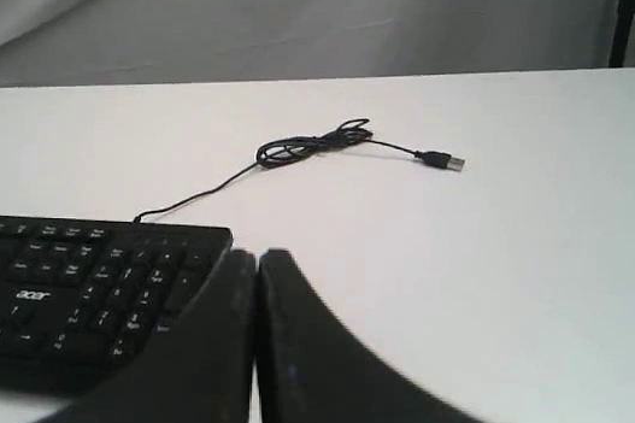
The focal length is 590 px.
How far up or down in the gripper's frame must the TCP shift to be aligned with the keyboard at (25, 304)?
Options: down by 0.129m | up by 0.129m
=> down by 0.129m
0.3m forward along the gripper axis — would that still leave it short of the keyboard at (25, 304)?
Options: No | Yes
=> No
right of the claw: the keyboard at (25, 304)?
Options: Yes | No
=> No
